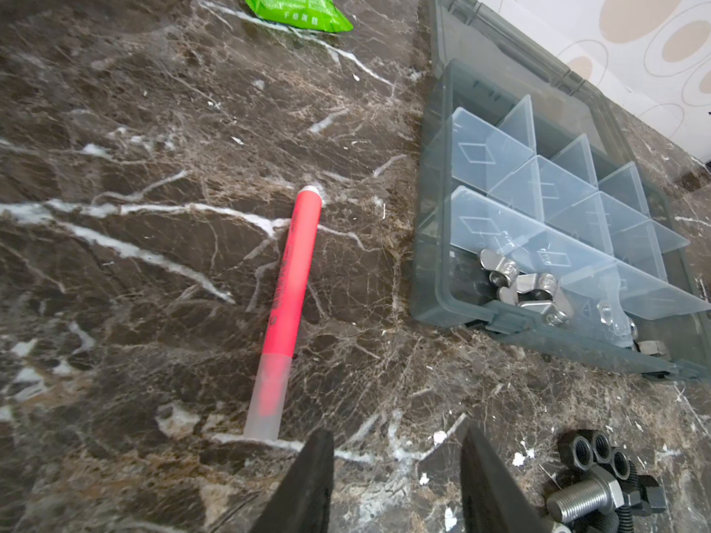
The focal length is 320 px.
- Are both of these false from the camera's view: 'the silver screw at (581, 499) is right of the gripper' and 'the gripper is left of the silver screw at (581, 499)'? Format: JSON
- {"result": "no"}
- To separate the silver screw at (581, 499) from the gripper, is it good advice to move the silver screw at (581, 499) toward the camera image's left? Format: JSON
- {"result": "no"}
